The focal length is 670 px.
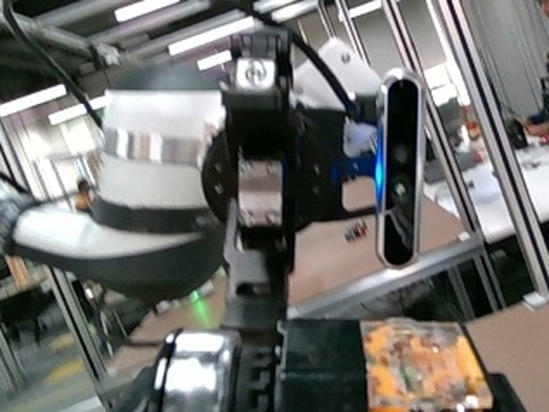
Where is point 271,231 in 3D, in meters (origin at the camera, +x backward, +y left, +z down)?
(-0.306, 0.001, 0.011)

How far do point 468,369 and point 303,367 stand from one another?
0.113ft

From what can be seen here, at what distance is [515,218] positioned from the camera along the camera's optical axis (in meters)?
1.248

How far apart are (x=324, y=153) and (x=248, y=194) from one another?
0.043 metres

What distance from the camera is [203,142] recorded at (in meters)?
0.390

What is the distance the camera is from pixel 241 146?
0.300 metres

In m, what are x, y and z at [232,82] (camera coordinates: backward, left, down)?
(-0.282, 0.017, -0.052)

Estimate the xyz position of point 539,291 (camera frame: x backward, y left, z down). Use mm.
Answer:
(-1267, -518, 170)

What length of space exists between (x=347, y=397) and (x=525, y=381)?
3.200ft

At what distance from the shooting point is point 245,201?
12.01 inches

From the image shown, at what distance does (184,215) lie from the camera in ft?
1.348

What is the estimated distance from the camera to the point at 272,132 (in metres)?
0.293

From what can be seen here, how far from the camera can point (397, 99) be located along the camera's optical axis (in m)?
0.299

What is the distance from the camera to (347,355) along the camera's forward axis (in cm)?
14.2

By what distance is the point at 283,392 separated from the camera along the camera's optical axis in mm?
133
